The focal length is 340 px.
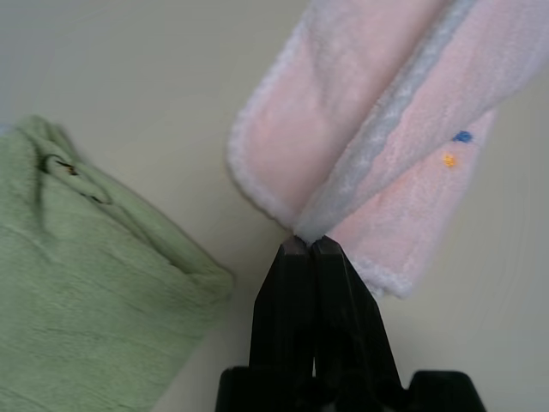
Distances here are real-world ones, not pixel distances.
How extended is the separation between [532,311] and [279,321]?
0.147 meters

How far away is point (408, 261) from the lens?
0.160 metres

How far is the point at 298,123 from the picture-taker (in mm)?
198

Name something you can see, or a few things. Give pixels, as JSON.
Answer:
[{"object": "towel", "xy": [386, 154]}]

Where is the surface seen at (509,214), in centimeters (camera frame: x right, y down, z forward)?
(11.8, 0.2, 16.8)

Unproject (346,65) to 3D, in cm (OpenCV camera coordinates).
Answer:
(4.3, -8.5, 19.8)

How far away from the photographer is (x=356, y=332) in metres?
0.071

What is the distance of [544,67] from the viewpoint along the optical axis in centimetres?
16.9

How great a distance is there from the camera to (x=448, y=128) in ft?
0.523

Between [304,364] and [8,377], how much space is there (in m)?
0.144

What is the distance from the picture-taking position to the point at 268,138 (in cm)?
19.9

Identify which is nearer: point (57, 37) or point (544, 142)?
point (544, 142)

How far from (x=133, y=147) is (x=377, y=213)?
0.153 m

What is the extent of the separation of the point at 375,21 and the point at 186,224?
0.165 meters

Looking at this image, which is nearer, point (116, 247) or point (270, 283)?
point (270, 283)

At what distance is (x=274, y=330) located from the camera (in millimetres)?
74

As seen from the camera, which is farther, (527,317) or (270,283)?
(527,317)

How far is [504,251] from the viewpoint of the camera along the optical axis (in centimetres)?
16.5
